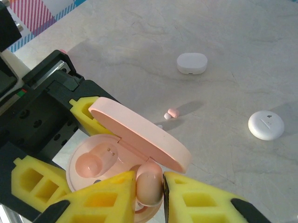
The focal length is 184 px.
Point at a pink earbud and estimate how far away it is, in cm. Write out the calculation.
Pixel: (149, 178)
Edges: (149, 162), (149, 206)
Size in the image = 206 - 162 = 44 px
True size ≈ 2.0 cm
Depth = focal length · true size / size in the image = 184 · 2.0 / 44 = 8.4 cm
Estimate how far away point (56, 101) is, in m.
0.121
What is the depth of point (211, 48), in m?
0.397
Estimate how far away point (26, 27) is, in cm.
55.8
